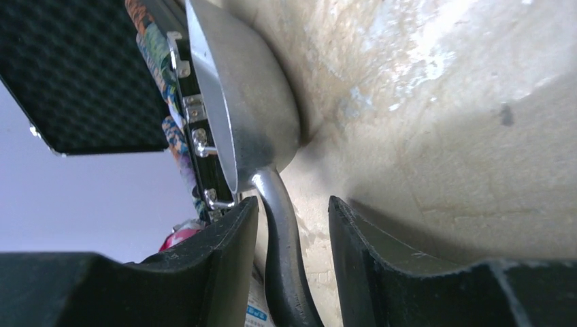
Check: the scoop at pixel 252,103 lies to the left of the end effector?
yes

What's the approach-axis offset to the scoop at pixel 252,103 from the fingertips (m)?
around 0.035 meters

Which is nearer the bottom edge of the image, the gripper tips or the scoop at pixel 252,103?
the gripper tips

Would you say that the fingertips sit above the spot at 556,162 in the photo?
no

